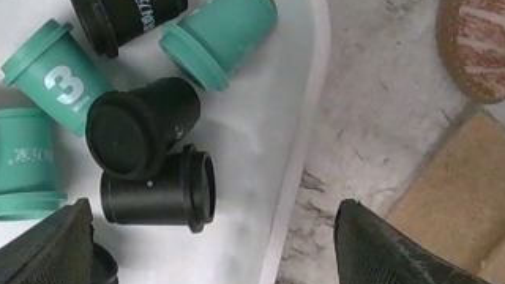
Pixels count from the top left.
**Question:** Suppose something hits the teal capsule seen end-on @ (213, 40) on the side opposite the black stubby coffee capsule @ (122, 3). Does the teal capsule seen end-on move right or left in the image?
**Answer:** left

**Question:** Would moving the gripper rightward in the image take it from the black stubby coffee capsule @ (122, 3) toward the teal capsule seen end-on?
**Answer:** yes

